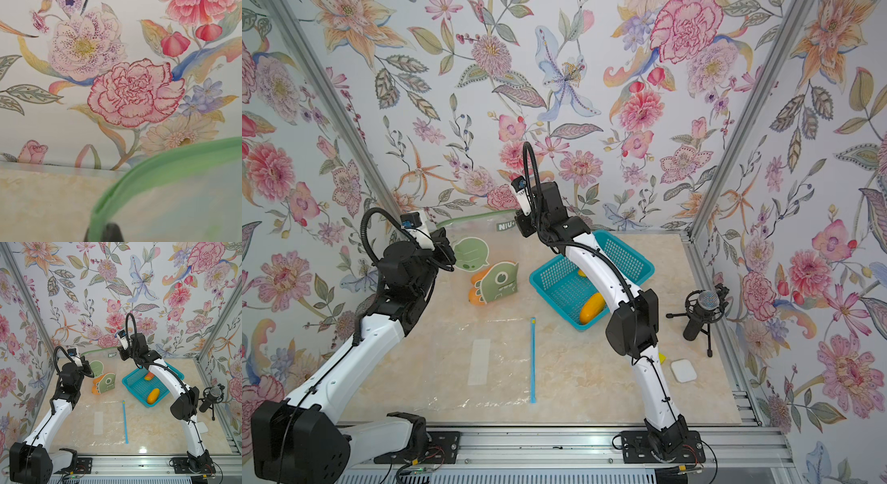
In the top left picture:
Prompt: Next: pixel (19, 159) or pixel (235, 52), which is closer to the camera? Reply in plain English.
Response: Between pixel (235, 52) and pixel (19, 159), the nearer to the camera turns out to be pixel (235, 52).

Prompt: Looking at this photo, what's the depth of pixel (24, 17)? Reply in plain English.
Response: Pixel (24, 17) is at a depth of 15.9 inches.

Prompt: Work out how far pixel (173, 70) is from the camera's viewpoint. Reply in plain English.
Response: Pixel (173, 70) sits 19.0 inches from the camera.

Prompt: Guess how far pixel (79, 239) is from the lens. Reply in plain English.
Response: The camera sees pixel (79, 239) at a depth of 18.6 inches.

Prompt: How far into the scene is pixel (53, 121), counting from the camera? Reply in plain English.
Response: From the viewpoint of this photo, pixel (53, 121) is 20.5 inches away.

